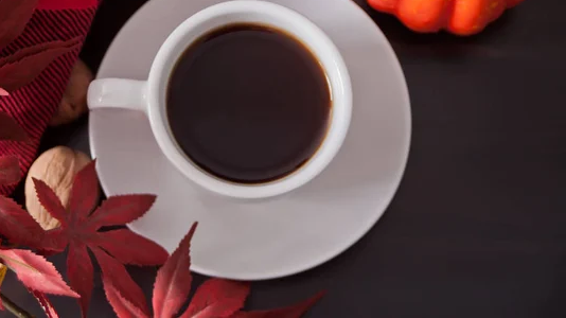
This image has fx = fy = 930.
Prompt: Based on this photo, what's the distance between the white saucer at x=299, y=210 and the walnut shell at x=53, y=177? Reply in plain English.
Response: The distance of the white saucer at x=299, y=210 from the walnut shell at x=53, y=177 is about 115 mm.

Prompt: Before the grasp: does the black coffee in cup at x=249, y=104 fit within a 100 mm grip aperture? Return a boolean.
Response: True

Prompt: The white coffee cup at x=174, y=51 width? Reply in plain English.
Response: The width of the white coffee cup at x=174, y=51 is 83 mm.

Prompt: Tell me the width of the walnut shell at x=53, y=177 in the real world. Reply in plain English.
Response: To fit around the walnut shell at x=53, y=177, the fingers should spread 34 mm.

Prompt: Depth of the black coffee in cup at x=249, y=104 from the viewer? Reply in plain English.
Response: The picture puts the black coffee in cup at x=249, y=104 at a depth of 434 mm.

